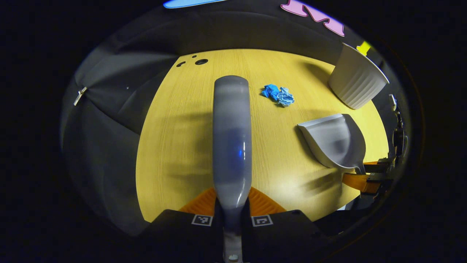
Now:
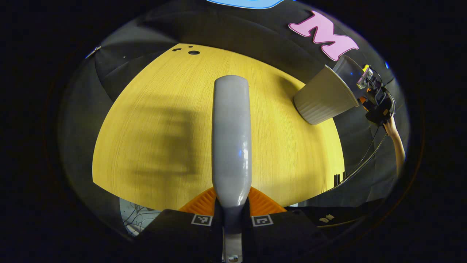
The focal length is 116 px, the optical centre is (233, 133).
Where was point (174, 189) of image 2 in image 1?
hidden
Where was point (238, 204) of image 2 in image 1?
on the gripper
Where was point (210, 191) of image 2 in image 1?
on the gripper
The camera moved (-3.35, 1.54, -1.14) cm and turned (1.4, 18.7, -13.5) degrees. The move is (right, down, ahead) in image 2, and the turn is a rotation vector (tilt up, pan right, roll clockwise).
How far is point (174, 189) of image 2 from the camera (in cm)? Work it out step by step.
In image 1: hidden, so can't triangulate
Depth by eye ≈ 18.5 cm
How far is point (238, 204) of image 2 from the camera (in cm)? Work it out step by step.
In image 1: it moves with the camera, so can't triangulate
Depth by eye ≈ 9.2 cm
